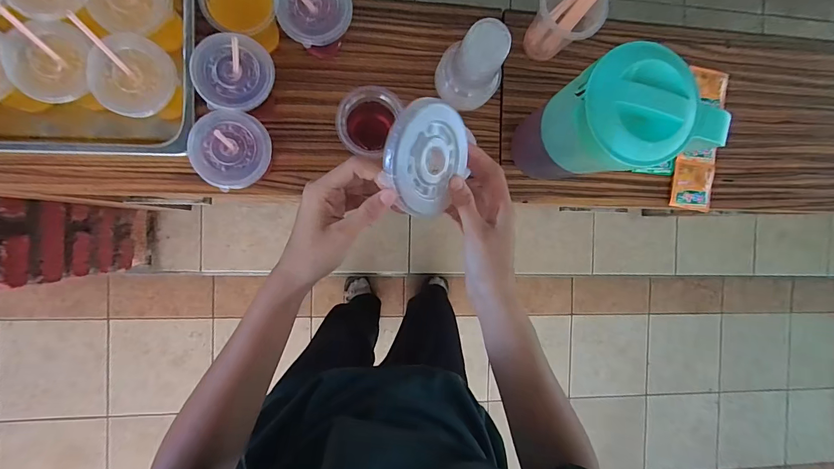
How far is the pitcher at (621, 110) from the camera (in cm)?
49.3
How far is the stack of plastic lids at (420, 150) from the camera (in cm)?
31.4
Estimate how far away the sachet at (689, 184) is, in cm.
64.0
